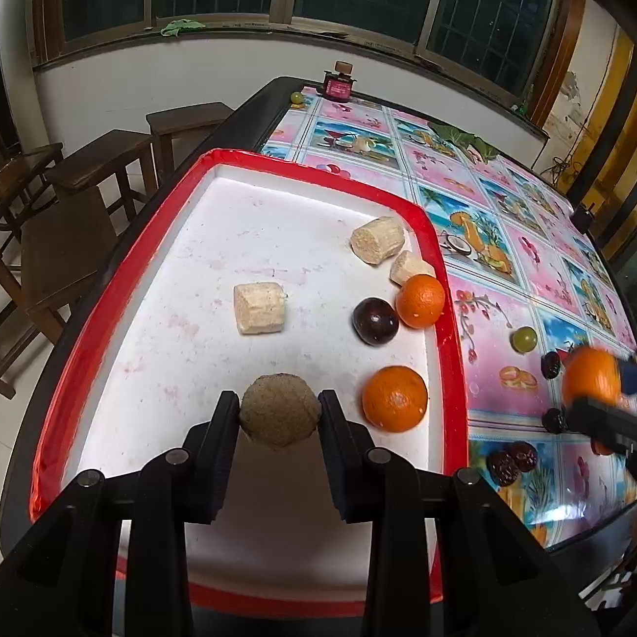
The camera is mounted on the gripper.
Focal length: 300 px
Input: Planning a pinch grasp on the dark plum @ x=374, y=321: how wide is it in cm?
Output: 3.0 centimeters
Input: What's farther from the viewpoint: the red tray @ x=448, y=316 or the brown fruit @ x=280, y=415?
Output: The red tray
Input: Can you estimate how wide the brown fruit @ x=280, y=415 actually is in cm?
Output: 3.0 centimeters
